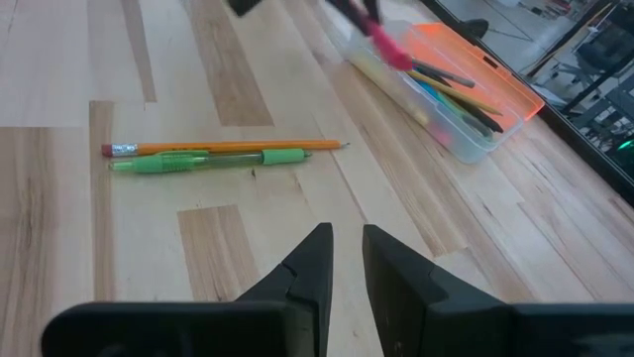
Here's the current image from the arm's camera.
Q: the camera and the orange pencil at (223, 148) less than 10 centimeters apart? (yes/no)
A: no
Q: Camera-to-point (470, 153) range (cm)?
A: I'd estimate 33.9 centimeters.
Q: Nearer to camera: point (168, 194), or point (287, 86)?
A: Going with point (168, 194).
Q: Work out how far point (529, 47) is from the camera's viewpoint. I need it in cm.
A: Around 363.4 centimeters.
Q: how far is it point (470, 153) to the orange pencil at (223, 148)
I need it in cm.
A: 25.1 centimeters or so.
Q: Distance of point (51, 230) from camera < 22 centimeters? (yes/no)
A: yes
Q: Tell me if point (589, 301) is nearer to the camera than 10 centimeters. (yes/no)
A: no
